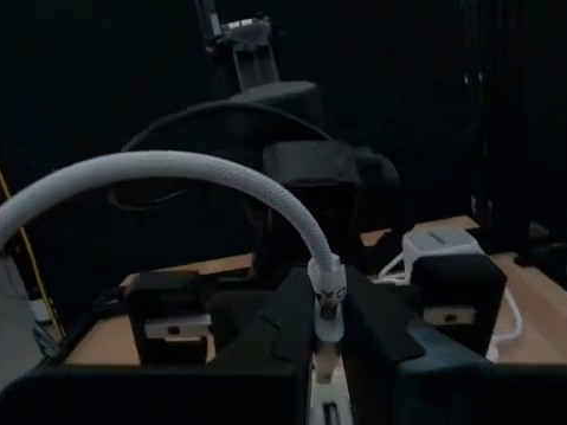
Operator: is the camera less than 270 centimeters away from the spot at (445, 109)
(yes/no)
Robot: yes
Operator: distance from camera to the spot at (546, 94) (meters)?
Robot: About 0.564 meters.
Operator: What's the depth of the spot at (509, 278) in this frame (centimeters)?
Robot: I'd say 54.7 centimeters.
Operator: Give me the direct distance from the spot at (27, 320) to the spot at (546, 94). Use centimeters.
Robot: It comes to 308.1 centimeters.
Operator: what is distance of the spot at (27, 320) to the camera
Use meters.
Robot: The depth is 2.589 meters.
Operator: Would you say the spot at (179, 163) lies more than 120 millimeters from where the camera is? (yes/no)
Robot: no
